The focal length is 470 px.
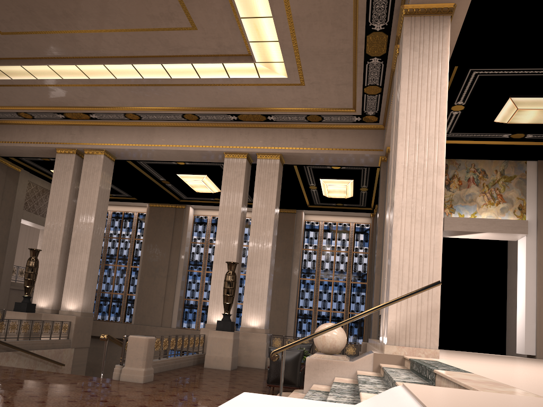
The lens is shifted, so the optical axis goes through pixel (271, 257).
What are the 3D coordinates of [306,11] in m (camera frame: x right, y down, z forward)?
(0.68, -4.79, 9.12)

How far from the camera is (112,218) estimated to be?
75.2 ft

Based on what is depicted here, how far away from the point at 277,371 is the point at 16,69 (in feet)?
35.0

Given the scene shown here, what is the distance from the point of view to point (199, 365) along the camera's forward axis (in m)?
12.4

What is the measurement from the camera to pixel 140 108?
1403cm

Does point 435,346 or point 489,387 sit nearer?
point 489,387

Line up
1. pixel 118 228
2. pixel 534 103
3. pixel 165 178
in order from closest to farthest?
pixel 534 103 < pixel 165 178 < pixel 118 228

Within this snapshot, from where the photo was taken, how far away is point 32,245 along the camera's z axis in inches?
923

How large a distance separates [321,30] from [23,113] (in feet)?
34.6

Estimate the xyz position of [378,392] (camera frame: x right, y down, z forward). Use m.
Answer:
(0.97, 1.24, 4.25)

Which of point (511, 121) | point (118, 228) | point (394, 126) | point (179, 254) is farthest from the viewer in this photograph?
point (118, 228)

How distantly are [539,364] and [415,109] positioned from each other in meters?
4.86

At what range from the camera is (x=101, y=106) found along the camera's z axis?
1421 centimetres

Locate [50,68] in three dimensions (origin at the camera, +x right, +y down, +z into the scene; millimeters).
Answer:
(-5769, -4928, 12173)

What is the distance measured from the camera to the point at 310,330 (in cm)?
2046

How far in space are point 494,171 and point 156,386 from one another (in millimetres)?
10684

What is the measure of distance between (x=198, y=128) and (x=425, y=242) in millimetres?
9792

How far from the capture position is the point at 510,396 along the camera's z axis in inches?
96.7

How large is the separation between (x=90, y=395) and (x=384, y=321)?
15.2ft

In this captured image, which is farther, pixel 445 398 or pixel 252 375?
pixel 252 375

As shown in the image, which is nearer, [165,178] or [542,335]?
[542,335]

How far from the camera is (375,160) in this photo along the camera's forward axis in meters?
13.9

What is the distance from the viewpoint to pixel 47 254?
14948 millimetres
